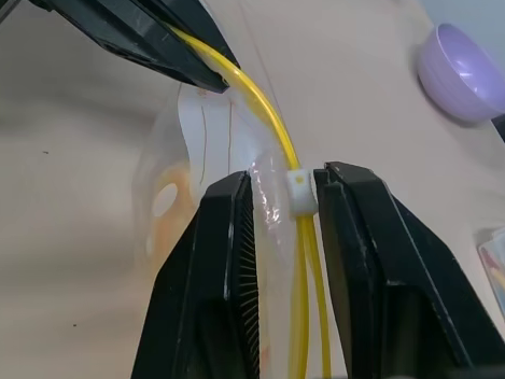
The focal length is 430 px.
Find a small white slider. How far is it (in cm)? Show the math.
Location: (304, 193)
Edge pixels: (299, 169), (305, 215)
Span in the image = √((305 - 299)² + (215 - 169)²) = 46 px
True span ≈ 1.1 cm
Distance from the camera = focal length × true span / span in the image = 430 × 1.1 / 46 = 10.3 cm
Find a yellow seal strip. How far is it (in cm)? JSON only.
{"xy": [272, 116], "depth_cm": 11.9}
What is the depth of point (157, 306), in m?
0.065
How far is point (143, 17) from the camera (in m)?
0.132
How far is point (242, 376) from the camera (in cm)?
6.6
